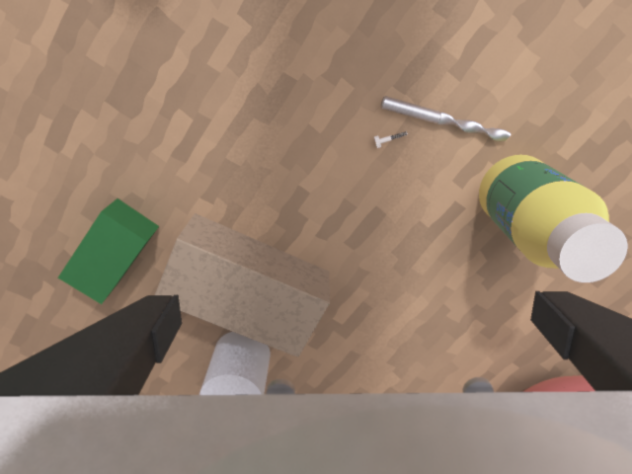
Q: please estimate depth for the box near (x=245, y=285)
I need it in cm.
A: 28.1 cm
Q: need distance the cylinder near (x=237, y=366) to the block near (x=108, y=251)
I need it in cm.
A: 11.2 cm
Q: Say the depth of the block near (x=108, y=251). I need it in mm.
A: 292 mm
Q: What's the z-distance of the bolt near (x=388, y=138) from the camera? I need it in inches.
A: 11.1 in
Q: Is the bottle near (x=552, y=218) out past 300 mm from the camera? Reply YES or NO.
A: NO
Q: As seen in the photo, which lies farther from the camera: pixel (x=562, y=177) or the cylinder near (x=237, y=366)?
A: The cylinder near (x=237, y=366)
